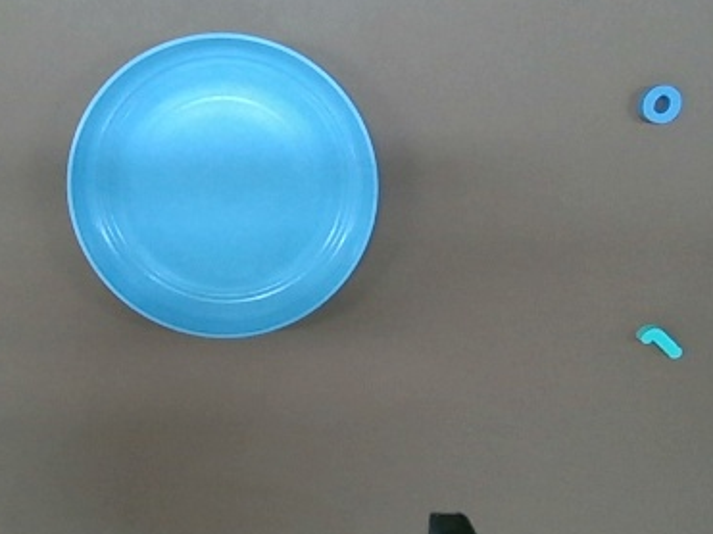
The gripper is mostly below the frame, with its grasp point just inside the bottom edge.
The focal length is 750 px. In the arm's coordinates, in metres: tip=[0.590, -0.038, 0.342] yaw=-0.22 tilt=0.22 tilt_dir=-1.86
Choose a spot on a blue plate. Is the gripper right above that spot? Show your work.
Blue plate: at (223, 187)
Going straight down, the gripper lands at: (248, 185)
Offset right in the picture ≈ -0.016 m
Offset up in the picture ≈ -0.002 m
Picture right, in the arm's axes = (cos(yaw), sin(yaw)) = (cos(-0.22), sin(-0.22)) = (0.976, -0.218)
Picture up, in the arm's axes = (-sin(yaw), cos(yaw)) = (0.218, 0.976)
Move = offset right × picture right + offset up × picture up = -0.016 × (0.976, -0.218) + (-0.002) × (0.218, 0.976) = (-0.016, 0.002) m
Target = tip + move = (0.590, -0.038) + (-0.016, 0.002) = (0.574, -0.036) m
Distance to move = √((-0.016)² + 0.002²) = 0.016 m
Lined up (within 0.02 m)? 0.016 < 0.02, so yes
